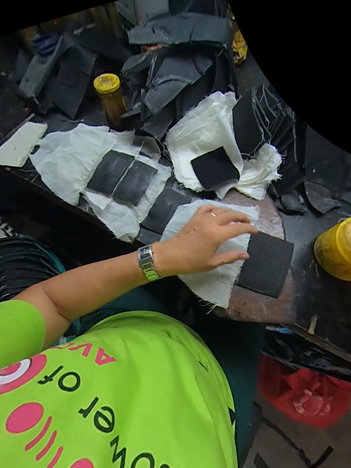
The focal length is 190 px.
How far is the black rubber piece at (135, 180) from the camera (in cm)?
42.3
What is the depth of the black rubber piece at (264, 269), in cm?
33.8
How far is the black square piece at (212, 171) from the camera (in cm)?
41.5
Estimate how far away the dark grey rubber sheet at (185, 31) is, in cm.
35.1
